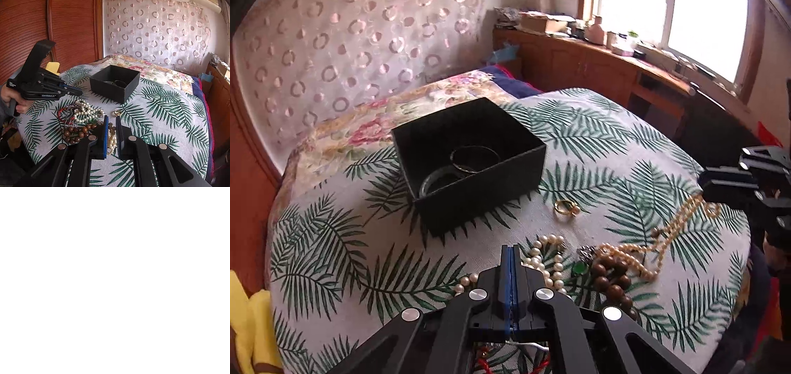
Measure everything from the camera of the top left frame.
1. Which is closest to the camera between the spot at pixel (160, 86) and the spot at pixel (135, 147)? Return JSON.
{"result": "spot at pixel (135, 147)"}
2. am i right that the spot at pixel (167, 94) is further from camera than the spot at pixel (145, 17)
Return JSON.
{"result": false}
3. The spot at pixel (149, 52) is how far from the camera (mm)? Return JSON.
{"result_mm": 1898}
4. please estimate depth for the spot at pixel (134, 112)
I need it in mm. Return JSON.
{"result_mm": 268}
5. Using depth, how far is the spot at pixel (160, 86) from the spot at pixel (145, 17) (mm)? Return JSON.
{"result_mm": 1940}
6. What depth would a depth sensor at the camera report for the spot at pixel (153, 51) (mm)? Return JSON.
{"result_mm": 1847}
